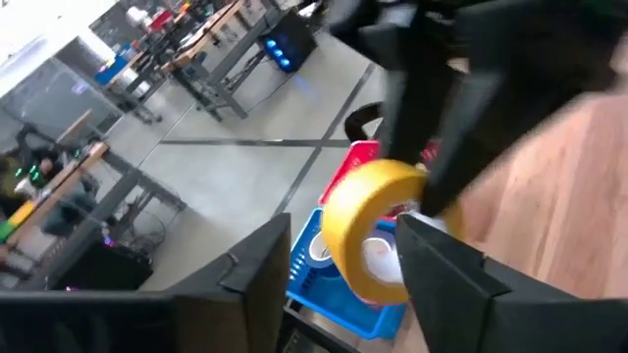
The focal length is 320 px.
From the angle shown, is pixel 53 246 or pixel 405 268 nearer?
pixel 405 268

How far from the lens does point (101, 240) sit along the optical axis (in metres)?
2.297

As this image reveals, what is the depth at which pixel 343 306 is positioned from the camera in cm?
36.6

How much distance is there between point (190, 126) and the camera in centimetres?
429.9

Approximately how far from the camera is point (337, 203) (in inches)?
5.34

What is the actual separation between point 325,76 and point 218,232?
5.412ft

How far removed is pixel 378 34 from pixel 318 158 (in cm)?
193.5

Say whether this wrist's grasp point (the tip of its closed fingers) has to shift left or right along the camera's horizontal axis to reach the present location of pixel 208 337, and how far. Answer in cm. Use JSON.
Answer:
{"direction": "left", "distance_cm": 2.5}

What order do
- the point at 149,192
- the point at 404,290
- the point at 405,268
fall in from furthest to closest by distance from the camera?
the point at 149,192
the point at 404,290
the point at 405,268

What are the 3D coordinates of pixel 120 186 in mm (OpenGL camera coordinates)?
(-1647, -62, -2651)

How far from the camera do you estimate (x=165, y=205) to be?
2.933m

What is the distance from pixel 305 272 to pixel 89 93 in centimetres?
521.0

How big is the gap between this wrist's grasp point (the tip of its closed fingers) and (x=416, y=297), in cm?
3.1

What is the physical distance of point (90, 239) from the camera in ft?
7.626

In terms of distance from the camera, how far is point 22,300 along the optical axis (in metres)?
0.035

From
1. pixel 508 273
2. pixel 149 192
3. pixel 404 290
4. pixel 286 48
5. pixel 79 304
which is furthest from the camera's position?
pixel 286 48

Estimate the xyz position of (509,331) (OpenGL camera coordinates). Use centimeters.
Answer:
(3.3, -2.6, -5.3)

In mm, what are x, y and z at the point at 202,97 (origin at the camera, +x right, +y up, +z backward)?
(-1291, 931, -3602)

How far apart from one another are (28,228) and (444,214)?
3.092m

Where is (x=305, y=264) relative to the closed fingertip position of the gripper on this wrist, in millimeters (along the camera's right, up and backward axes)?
(-23, -87, -287)

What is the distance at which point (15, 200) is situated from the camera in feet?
8.251

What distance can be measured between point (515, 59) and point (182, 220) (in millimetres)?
2884

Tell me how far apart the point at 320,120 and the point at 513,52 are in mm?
2338

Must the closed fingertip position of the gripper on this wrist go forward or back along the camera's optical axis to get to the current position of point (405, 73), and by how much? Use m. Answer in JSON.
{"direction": "forward", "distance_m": 0.033}

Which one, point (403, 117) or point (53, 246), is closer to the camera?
point (403, 117)

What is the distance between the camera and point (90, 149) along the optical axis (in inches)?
99.79

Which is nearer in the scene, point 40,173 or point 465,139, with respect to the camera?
point 465,139
